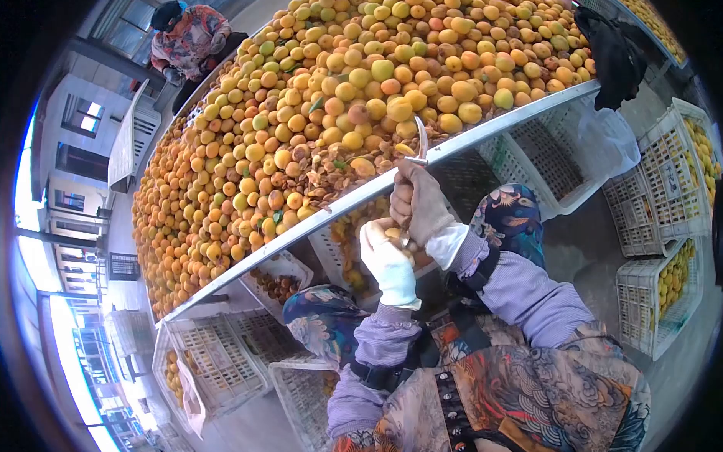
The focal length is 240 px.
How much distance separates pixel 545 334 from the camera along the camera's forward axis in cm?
19.8

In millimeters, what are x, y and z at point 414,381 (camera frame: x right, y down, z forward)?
(66, 199, 249)

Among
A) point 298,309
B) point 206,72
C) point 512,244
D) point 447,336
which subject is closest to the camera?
point 512,244

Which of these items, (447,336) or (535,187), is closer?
(447,336)

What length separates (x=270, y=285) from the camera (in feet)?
3.247

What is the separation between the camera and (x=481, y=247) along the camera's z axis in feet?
0.929

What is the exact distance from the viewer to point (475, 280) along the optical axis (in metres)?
0.292

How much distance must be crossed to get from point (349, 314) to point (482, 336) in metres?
0.253

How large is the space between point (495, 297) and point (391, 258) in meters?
0.155

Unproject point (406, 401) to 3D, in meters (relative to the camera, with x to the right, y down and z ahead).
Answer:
(0.050, 0.206, 0.216)

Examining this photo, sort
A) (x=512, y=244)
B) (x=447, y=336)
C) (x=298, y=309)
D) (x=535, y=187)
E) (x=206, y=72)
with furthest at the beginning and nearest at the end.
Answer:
1. (x=206, y=72)
2. (x=535, y=187)
3. (x=298, y=309)
4. (x=447, y=336)
5. (x=512, y=244)

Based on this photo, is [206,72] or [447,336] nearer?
[447,336]

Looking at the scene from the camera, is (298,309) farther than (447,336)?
Yes

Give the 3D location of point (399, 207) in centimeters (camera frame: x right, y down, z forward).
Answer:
(5.5, -2.6, 33.3)

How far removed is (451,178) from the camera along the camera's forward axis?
808 millimetres

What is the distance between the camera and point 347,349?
0.404 m

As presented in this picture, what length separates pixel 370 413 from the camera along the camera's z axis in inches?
9.92

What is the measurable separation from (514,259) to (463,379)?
0.179m

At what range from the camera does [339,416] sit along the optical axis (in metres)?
0.251

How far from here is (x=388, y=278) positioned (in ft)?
1.029

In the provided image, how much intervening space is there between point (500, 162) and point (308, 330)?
72.7 centimetres

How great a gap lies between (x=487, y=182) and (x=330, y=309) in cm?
65.8

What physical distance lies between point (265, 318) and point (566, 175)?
4.562 ft
